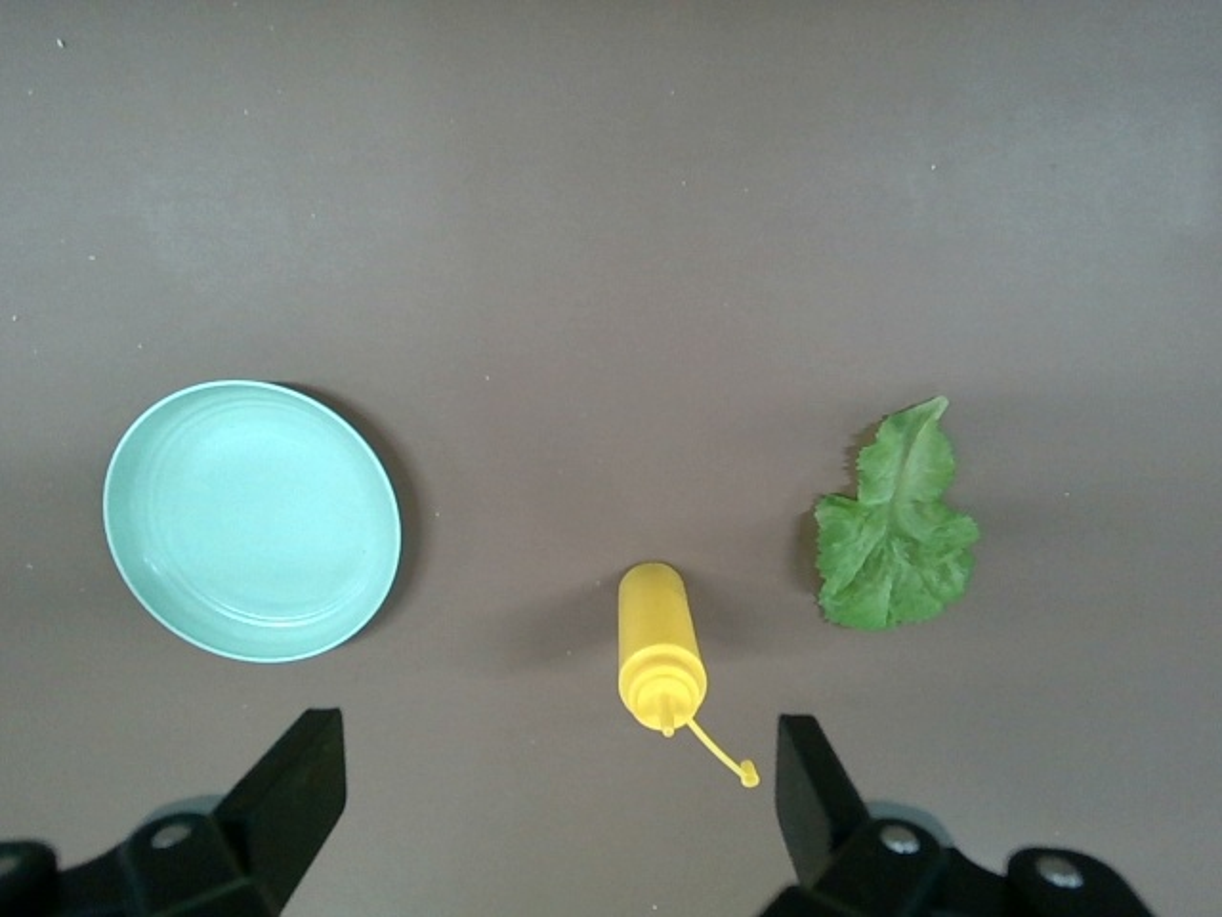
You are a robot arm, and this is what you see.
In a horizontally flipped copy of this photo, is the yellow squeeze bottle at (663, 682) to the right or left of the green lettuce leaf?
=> Right
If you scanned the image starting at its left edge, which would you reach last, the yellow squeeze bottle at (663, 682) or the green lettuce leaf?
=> The green lettuce leaf
